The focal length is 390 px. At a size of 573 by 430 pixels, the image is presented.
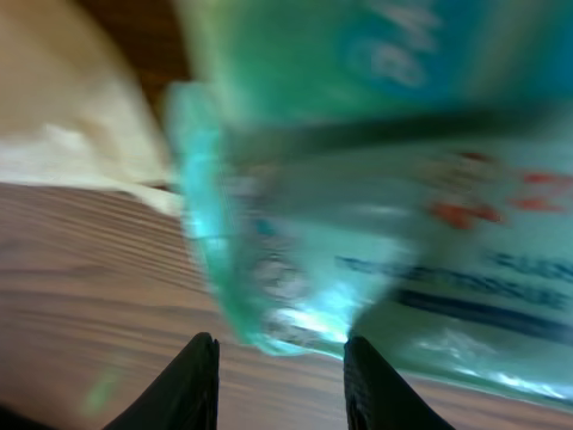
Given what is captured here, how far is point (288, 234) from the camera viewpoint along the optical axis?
0.094m

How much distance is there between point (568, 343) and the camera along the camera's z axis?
0.084 m

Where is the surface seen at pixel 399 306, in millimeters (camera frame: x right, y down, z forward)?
(27, 22, 93)

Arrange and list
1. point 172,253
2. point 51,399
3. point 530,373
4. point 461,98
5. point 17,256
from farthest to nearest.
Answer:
point 51,399 > point 17,256 > point 172,253 > point 530,373 > point 461,98

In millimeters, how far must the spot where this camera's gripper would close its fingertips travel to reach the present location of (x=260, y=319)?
15

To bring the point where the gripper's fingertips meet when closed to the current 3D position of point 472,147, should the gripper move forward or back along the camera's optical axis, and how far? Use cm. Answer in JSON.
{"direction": "back", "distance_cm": 2.1}

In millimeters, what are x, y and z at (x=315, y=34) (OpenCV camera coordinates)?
(5, -34, 71)

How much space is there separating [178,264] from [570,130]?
0.390 ft

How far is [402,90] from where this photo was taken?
7.2 cm

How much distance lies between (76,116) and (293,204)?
2.33 inches

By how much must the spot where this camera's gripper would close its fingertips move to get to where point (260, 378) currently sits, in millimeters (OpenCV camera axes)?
(-12, 35, 71)

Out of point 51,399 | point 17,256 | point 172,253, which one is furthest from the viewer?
point 51,399

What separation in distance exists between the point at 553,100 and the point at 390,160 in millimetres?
29

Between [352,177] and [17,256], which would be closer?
[352,177]

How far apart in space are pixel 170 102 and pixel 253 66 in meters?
0.032

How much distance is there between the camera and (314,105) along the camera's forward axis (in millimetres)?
79

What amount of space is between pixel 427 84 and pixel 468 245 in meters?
0.035

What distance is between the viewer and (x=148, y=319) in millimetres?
166

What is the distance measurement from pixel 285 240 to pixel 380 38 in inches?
1.94

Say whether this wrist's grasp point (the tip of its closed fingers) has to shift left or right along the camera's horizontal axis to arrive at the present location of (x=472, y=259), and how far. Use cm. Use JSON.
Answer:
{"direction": "right", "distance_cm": 3.9}

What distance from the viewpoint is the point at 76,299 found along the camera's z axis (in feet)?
0.575

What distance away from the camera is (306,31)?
0.072m

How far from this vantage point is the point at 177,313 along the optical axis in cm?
15.7

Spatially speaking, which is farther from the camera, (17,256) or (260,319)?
(17,256)

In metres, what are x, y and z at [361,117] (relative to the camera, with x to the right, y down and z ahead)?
(0.015, -0.019, 0.077)

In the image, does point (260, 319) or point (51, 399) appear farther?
point (51, 399)

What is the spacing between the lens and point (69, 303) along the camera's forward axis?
0.180m
